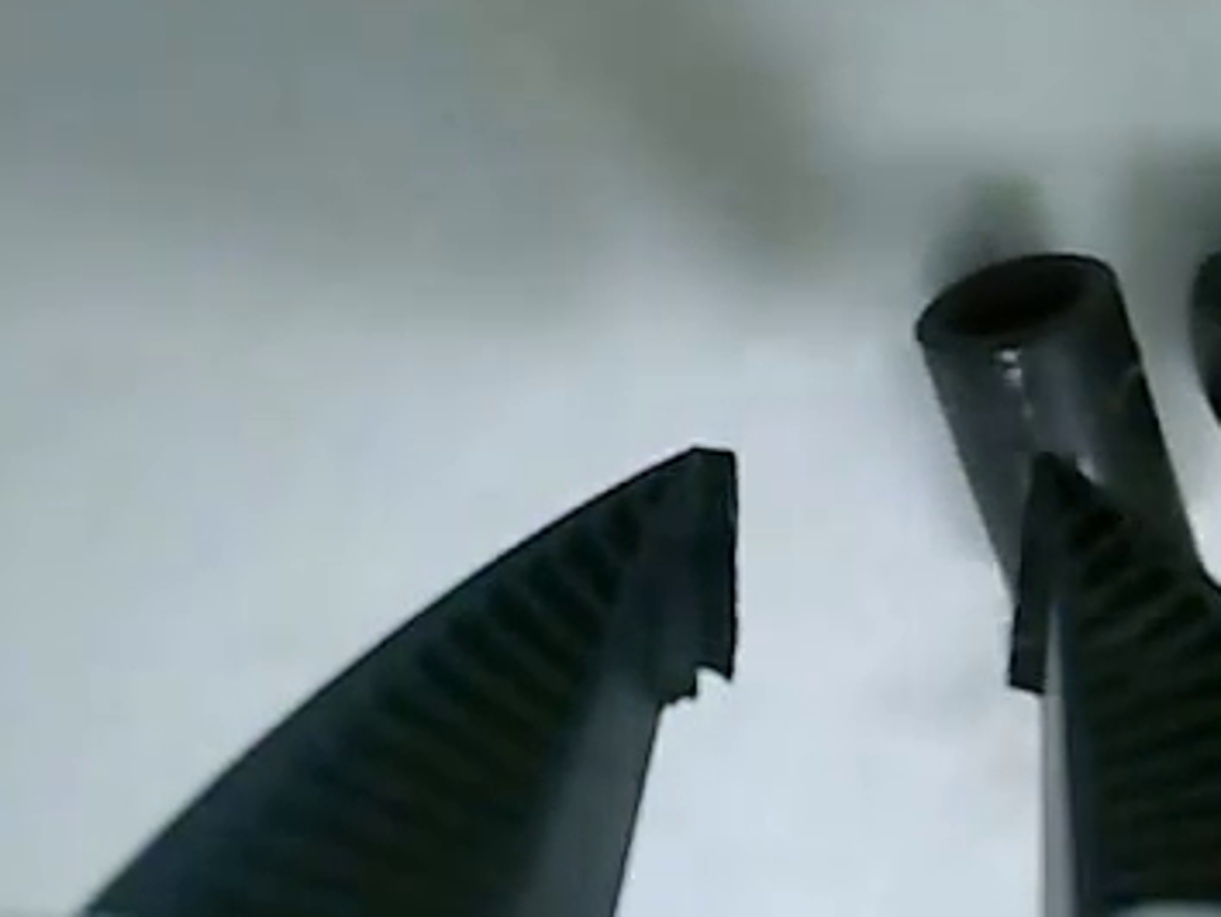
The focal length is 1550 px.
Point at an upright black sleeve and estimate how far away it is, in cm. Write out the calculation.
Pixel: (1026, 339)
Edge pixels: (957, 443), (1142, 378)
Apparent size = √((1142 − 957)² + (443 − 378)²) = 196 px
Actual size ≈ 1.7 cm
Distance = focal length × actual size ÷ apparent size = 1550 × 1.7 ÷ 196 = 13.4 cm
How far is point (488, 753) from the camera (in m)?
0.098
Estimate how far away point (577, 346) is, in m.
0.136
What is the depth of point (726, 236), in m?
0.136
